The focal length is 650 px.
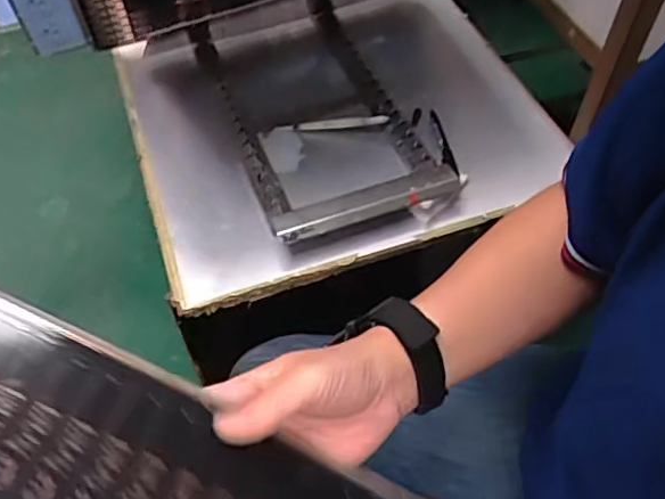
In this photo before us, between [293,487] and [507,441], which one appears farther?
[507,441]

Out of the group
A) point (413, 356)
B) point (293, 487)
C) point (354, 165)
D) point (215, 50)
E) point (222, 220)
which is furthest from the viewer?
point (215, 50)

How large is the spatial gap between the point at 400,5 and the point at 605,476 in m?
0.725

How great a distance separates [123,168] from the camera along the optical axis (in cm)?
133.1

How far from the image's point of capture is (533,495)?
0.505 meters

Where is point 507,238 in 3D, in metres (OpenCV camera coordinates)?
(0.120, -0.007, 0.447)

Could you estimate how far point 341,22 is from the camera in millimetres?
895

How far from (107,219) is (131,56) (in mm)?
668

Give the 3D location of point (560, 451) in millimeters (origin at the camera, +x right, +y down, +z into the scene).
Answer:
(149, 132, 427)

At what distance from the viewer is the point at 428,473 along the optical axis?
562mm

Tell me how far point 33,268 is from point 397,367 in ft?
3.496

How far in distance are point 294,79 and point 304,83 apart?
25mm

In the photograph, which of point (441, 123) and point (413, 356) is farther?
point (441, 123)

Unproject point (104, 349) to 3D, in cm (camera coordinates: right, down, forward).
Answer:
(-12.0, 5.2, 34.0)

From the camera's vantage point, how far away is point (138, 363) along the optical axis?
34.2 centimetres

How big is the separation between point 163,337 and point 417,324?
844 millimetres

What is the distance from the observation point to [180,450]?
325 mm

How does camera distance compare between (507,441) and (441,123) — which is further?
(441,123)

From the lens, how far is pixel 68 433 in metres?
0.310

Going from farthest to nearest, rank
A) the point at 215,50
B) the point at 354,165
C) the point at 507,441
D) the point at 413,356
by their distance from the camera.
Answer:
the point at 215,50 → the point at 354,165 → the point at 507,441 → the point at 413,356

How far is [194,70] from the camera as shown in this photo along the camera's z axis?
847 mm

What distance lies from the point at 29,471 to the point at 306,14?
0.761 meters

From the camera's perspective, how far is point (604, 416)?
1.174 feet
